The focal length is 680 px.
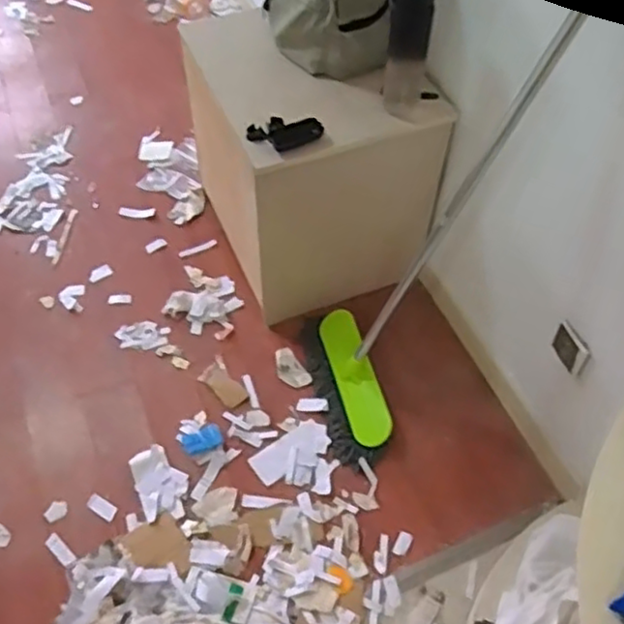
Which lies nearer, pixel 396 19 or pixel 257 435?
pixel 396 19

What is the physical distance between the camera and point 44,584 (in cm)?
137.8

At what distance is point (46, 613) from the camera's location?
4.424 feet

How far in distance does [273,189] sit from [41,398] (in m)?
0.769

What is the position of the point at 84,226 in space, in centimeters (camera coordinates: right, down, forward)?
(-66.7, -25.0, 198.6)

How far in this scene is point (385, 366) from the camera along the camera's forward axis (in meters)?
1.661

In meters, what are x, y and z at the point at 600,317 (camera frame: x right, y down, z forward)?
(0.539, 0.011, 1.266)

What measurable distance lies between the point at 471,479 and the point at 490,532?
117 mm

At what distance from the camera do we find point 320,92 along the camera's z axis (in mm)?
1536

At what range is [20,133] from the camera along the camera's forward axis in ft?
7.235

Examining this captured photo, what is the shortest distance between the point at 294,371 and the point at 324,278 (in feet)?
0.806

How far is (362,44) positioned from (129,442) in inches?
40.20

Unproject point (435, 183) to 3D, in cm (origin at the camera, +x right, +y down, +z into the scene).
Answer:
(29.0, -30.1, 158.3)

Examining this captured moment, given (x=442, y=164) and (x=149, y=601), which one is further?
(x=442, y=164)

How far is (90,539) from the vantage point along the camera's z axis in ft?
4.745

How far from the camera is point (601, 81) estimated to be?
1.086m

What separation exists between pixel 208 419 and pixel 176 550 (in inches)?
12.27

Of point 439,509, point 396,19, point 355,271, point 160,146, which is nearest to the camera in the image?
point 396,19

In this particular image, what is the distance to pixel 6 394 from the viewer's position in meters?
1.656

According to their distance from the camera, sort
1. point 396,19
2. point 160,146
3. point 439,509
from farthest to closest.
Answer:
1. point 160,146
2. point 439,509
3. point 396,19

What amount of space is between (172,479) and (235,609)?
319 millimetres

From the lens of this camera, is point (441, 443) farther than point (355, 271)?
No

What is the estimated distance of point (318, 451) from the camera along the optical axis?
1.559m
